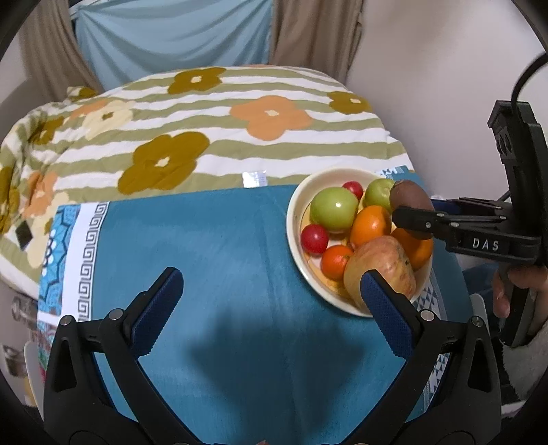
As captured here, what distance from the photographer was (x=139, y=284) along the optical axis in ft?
0.639

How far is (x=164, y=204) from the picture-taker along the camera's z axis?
0.259 metres

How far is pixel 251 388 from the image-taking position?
150mm

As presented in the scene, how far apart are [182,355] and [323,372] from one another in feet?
0.472

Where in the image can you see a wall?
(428, 68)

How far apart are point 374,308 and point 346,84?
1.455m

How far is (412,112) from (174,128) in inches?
39.17

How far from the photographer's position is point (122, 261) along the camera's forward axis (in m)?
0.205

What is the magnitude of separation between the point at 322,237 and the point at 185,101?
2.638 feet

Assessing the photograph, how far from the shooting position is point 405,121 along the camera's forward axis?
0.797m

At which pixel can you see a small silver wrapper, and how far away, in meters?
(254, 178), 0.536 meters

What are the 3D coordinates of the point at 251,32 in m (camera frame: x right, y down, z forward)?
(-0.134, -1.128, 0.985)

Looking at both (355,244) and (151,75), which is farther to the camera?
(151,75)

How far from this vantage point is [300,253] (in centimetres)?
21.1

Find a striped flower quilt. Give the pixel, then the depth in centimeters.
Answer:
(212,130), 62.2 centimeters

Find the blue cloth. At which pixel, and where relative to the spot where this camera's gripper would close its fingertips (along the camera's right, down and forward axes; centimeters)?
(212, 246), offset (-6.8, 0.8, 10.3)

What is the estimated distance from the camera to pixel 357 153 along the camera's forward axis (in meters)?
0.624

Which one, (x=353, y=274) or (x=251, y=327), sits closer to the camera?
(x=353, y=274)

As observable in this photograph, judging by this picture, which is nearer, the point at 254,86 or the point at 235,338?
the point at 235,338

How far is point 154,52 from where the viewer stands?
2.952ft

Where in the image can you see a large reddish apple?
(380, 267)

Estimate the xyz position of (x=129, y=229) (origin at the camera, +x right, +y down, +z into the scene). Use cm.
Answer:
(-18.8, 2.6, 23.1)
